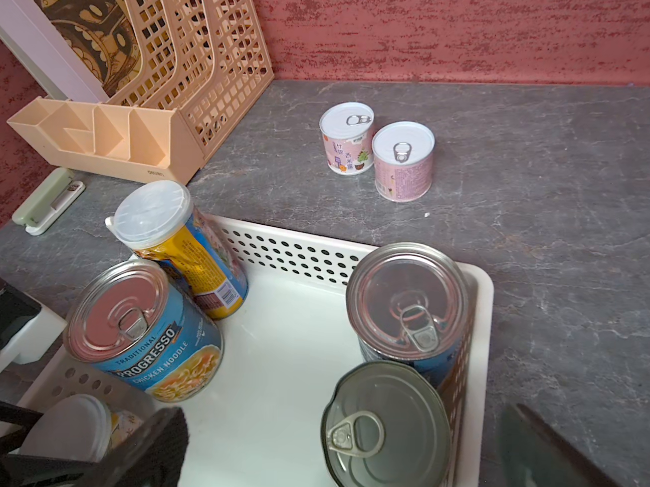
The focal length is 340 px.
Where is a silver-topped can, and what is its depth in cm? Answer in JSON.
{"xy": [407, 292], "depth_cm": 24.1}
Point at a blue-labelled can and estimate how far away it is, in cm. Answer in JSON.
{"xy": [140, 332], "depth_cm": 25.8}
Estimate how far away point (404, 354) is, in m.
0.215
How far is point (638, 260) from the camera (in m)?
0.340
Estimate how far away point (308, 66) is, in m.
0.684
